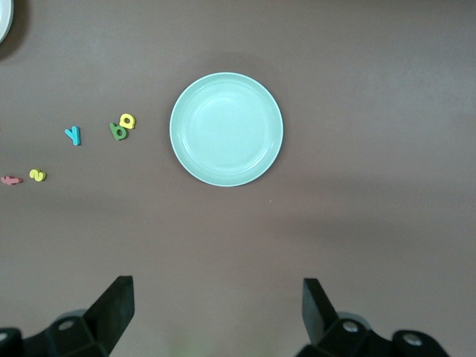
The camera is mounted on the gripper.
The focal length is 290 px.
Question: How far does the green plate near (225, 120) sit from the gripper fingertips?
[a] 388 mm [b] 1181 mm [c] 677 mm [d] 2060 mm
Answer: [a] 388 mm

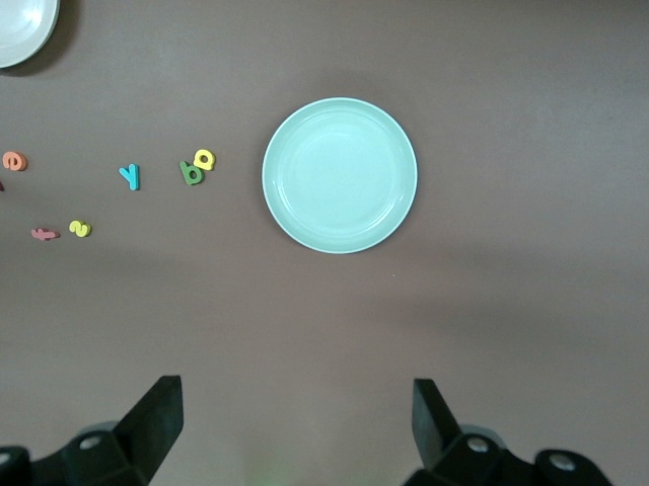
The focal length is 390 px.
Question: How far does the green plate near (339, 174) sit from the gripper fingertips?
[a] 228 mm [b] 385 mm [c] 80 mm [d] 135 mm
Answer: [b] 385 mm

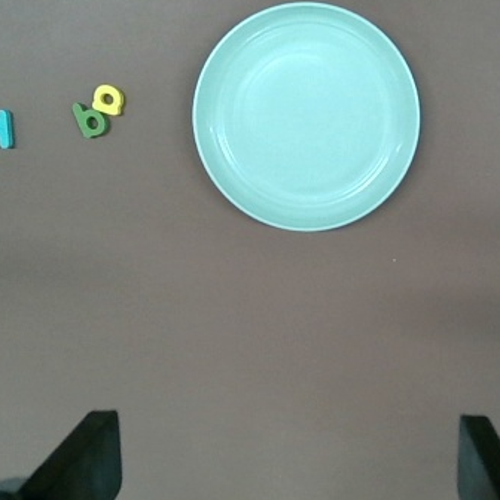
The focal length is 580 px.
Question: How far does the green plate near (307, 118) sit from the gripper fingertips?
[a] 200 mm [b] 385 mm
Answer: [b] 385 mm

